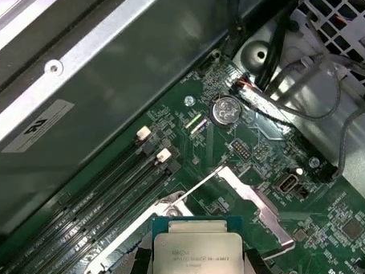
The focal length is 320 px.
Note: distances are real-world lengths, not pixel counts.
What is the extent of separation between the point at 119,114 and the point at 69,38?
0.116 m

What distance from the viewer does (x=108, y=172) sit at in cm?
22.6

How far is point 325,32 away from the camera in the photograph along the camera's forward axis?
0.751 ft

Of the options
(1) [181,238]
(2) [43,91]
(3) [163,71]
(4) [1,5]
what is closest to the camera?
(2) [43,91]

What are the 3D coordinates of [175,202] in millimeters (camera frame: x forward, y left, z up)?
(210, 5, -43)

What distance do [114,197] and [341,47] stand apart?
196mm

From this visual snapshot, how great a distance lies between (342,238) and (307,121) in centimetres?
8.8

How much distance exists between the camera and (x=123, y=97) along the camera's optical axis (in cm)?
17.9

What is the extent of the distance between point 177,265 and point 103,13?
0.380 ft

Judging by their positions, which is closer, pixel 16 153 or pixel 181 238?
pixel 16 153

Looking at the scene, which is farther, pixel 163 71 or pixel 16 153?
pixel 163 71

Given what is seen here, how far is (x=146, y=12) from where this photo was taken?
0.286 ft

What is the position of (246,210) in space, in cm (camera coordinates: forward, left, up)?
(22.8, -4.6, -5.2)

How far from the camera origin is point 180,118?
0.234 meters

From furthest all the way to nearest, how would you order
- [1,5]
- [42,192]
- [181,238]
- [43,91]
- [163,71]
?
[1,5]
[42,192]
[163,71]
[181,238]
[43,91]

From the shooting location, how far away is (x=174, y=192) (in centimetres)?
22.9

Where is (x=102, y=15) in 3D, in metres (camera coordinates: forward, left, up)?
(0.086, 0.022, 0.033)

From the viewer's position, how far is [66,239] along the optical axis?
0.226 m

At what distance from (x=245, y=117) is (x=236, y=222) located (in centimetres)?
9.2

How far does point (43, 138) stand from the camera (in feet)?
0.451

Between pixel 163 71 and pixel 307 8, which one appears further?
pixel 307 8

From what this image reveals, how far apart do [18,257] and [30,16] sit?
192 mm

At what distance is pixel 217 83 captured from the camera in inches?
9.27
